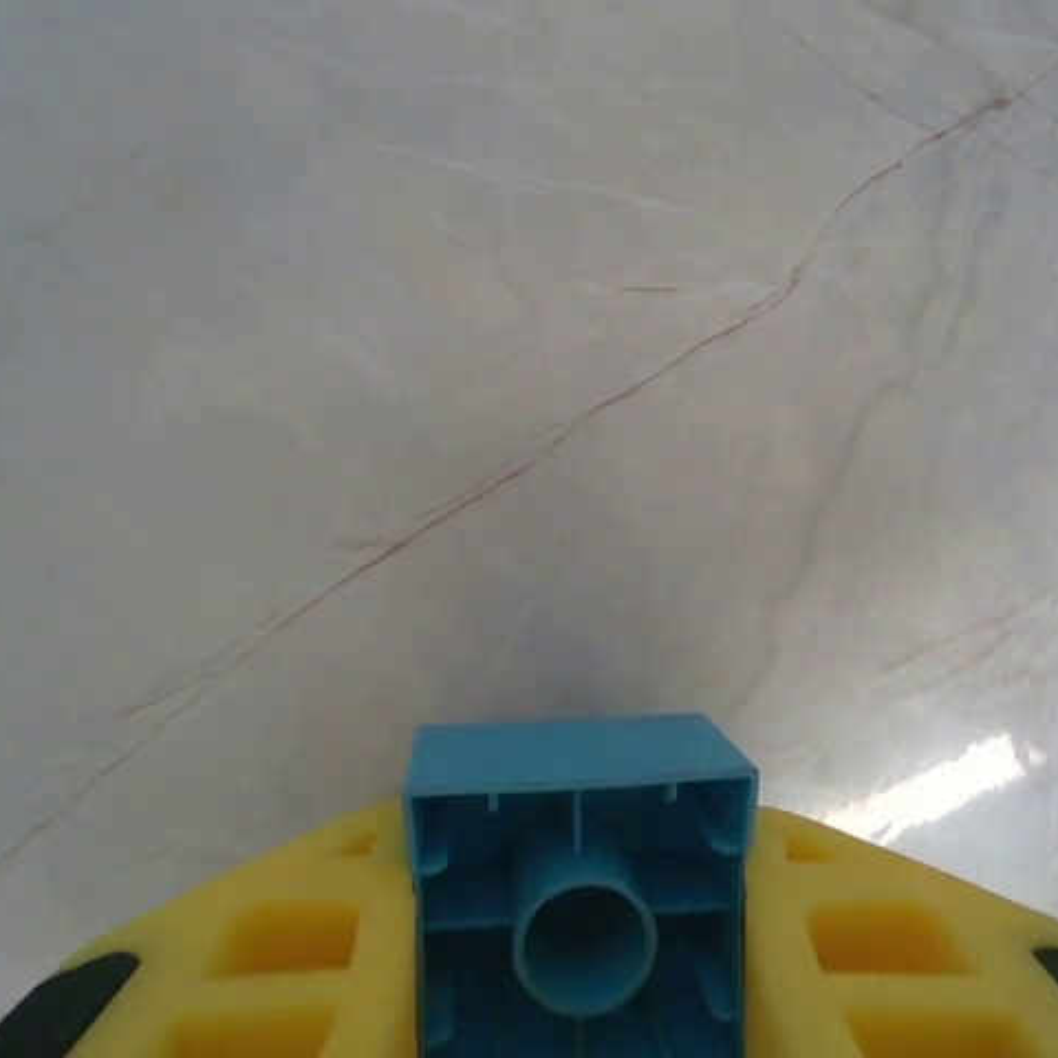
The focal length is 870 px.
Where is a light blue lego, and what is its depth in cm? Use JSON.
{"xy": [576, 847], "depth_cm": 7.2}
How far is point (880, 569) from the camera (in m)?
0.11
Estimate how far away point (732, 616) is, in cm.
11.0
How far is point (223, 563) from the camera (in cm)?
10.3
